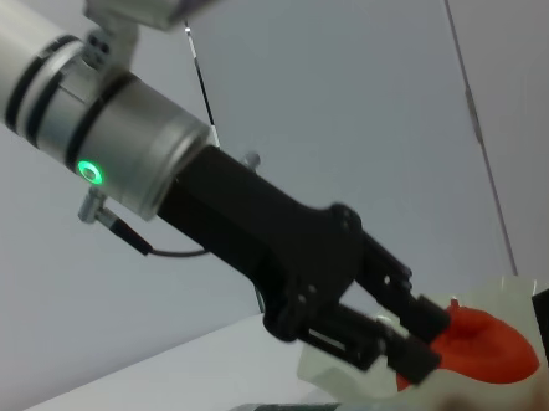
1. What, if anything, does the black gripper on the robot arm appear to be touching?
Its fingertips appear to be touching a red-orange object.
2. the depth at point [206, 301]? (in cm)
About 95.4 cm.
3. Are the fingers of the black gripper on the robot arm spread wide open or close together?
Close together, with a small gap
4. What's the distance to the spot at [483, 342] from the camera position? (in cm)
About 47.8 cm.
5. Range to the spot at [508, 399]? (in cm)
About 44.0 cm.
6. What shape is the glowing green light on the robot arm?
A ring, or oval
